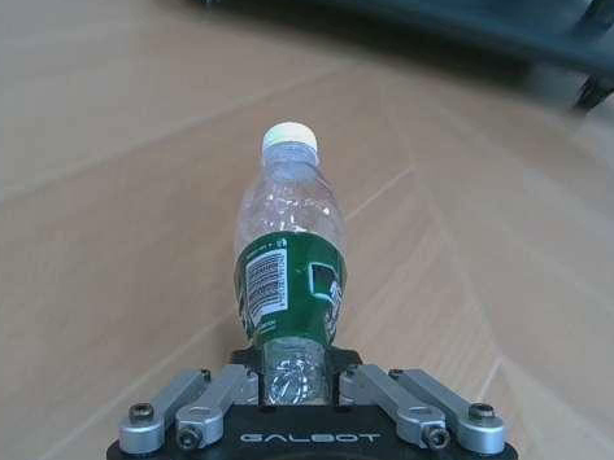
Which sits closer to the camera, the spot at pixel x=81, y=144 or the spot at pixel x=234, y=77, in this frame?
A) the spot at pixel x=234, y=77
B) the spot at pixel x=81, y=144
Answer:
B)
i need the depth for the spot at pixel x=70, y=175
A) 63 centimetres
B) 31 centimetres
Answer:
B)
Along the viewing direction, how far away is the spot at pixel x=571, y=328?
A) 58 centimetres
B) 39 centimetres
Answer:
B)
